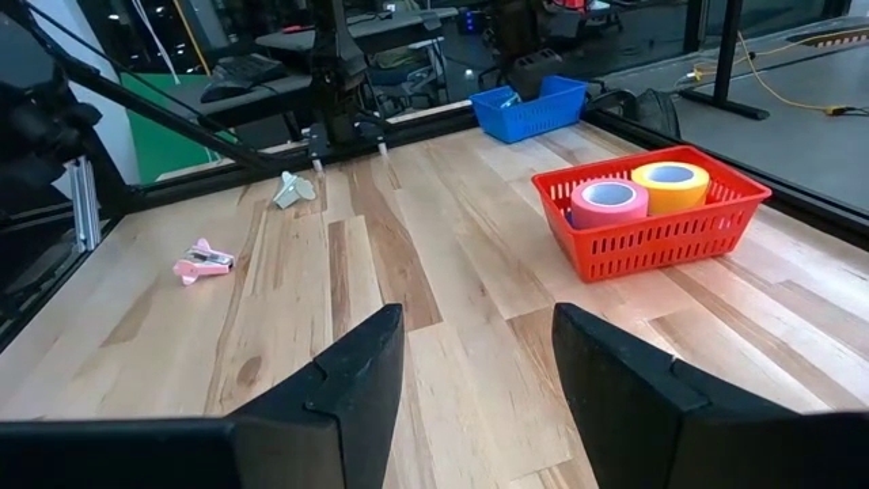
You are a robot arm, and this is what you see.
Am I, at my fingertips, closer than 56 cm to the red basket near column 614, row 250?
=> Yep
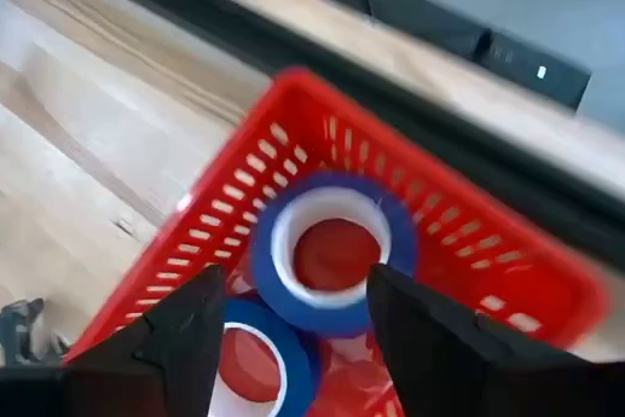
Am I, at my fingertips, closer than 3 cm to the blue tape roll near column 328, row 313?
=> Nope
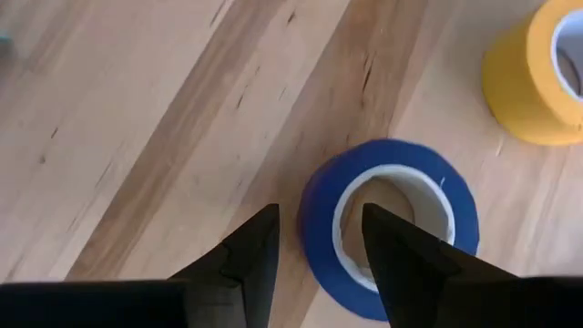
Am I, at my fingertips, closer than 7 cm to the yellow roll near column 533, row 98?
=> Nope
